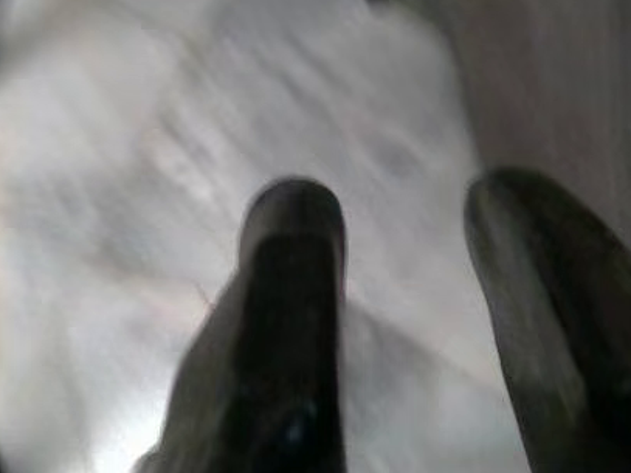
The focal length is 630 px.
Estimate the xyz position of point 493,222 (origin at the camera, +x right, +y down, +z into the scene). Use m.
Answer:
(0.026, -0.002, 0.089)

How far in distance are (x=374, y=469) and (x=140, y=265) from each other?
1.031 feet

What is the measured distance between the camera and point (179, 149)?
64.7cm

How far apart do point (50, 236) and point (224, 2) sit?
300mm

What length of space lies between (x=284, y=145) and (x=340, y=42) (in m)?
0.125

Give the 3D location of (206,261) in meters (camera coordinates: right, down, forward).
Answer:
(-0.109, 0.024, 0.643)

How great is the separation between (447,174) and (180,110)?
0.286 metres

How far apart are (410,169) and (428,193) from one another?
0.102 feet

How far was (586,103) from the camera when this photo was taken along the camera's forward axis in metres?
0.308

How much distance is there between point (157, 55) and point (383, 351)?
15.21 inches

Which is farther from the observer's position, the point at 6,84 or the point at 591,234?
the point at 6,84

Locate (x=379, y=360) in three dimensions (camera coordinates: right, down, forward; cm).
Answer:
(6.6, 12.6, 65.2)

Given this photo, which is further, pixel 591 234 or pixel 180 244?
pixel 180 244

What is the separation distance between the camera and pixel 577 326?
0.210 ft

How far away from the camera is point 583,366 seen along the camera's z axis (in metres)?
0.062

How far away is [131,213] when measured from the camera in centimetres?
64.3

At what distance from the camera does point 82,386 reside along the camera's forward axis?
637mm

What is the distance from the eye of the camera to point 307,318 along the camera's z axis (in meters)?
0.065

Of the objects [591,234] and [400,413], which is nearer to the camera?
[591,234]

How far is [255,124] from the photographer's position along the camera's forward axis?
651 mm

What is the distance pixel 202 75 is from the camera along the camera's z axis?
650 mm
